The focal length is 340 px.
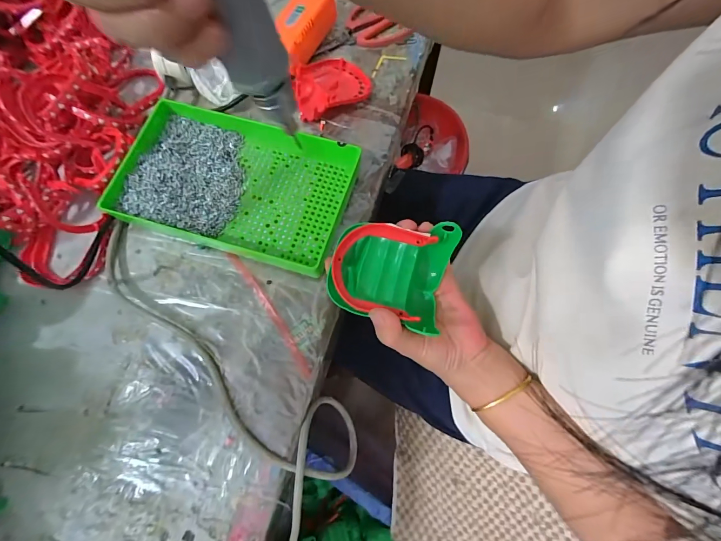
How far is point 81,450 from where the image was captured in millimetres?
310

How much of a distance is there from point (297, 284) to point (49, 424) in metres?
0.265

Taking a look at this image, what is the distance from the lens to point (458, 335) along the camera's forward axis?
0.974ft

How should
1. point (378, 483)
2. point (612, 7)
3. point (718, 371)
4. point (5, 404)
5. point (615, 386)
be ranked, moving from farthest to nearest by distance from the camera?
1. point (378, 483)
2. point (5, 404)
3. point (612, 7)
4. point (615, 386)
5. point (718, 371)

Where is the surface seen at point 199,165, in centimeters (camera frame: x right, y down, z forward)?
(-18.1, -11.8, 38.1)

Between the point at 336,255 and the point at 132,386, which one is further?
the point at 132,386

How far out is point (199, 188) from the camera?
371 millimetres

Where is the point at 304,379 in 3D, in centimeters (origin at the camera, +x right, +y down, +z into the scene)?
(-5.5, 10.7, 33.4)

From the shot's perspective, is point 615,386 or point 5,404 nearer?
point 615,386

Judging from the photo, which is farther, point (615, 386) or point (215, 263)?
point (215, 263)

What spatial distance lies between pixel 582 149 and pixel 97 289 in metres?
1.451

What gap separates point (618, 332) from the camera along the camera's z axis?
197mm

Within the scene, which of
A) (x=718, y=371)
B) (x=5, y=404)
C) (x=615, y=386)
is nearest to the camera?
(x=718, y=371)

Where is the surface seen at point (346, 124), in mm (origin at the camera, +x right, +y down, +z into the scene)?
(-17, -179, 416)

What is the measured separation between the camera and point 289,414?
12.81 inches

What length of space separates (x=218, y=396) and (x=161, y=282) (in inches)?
5.41

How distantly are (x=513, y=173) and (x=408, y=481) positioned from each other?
3.833 feet

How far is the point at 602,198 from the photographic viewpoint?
8.80 inches

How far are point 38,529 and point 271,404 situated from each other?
0.712 ft

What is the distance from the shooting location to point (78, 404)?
32.4cm

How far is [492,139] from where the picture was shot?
1244mm

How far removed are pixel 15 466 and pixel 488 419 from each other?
1.412ft

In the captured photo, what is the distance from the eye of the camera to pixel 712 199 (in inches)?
6.65
